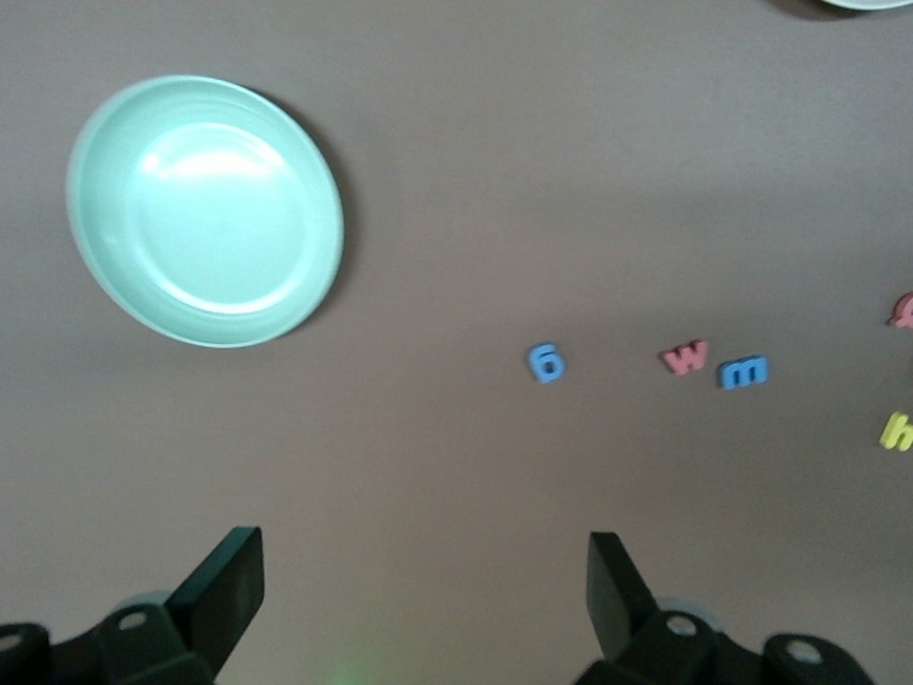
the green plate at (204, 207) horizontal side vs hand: left
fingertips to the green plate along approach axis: 278 millimeters
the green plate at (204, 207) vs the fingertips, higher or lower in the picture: higher
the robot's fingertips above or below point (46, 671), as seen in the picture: above
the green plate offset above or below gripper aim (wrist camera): 148 millimeters up
